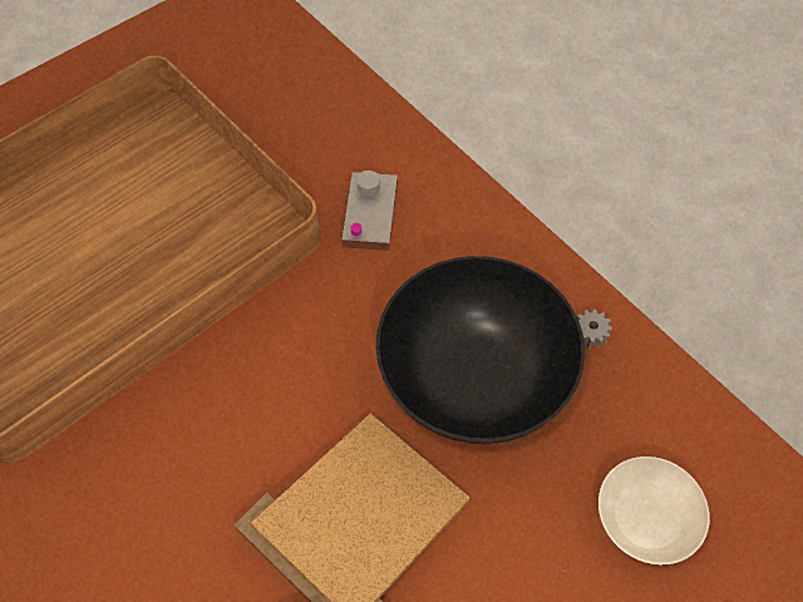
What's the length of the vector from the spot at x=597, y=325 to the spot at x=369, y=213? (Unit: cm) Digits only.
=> 24.5
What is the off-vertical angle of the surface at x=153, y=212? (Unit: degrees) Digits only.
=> 90
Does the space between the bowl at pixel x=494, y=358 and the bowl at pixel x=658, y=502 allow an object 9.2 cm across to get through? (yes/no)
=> No
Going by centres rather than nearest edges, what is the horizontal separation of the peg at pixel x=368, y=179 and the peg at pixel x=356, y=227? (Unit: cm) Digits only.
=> 5.5
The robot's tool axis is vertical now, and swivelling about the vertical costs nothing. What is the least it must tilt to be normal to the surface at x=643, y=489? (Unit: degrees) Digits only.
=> 1
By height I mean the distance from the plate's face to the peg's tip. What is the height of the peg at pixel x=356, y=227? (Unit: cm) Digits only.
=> 0.6
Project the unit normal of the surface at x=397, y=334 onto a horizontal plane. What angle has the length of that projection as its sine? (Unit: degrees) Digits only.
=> 60
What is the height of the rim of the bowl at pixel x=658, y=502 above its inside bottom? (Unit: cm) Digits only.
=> 1.8
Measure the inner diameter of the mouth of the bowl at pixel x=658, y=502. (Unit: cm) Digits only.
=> 8.4
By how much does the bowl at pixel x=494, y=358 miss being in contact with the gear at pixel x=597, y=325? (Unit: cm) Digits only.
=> 2.9
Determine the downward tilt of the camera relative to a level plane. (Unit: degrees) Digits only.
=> 60
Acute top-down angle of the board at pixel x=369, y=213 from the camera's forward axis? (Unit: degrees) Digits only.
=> 7
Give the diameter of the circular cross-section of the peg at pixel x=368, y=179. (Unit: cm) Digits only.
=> 2.3
